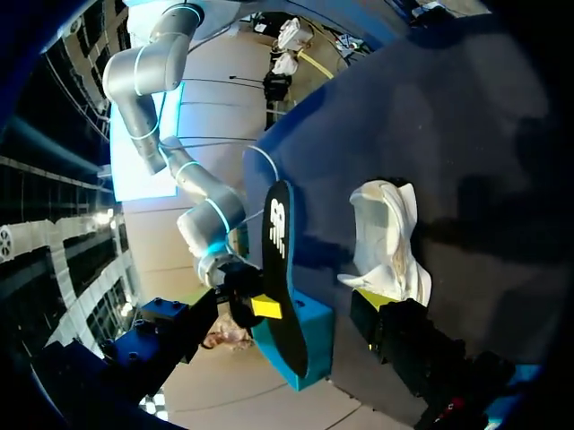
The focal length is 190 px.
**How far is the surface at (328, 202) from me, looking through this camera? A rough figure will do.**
48cm.

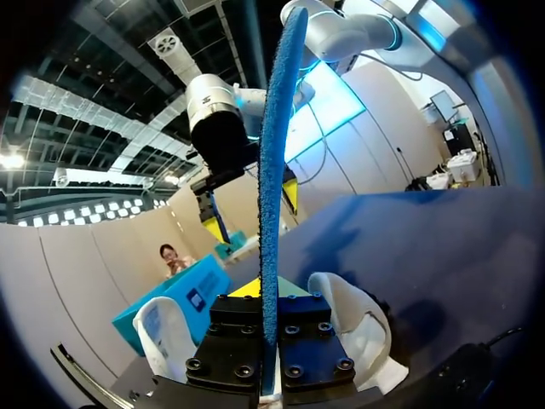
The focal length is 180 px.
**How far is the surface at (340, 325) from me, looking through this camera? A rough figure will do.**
8cm.

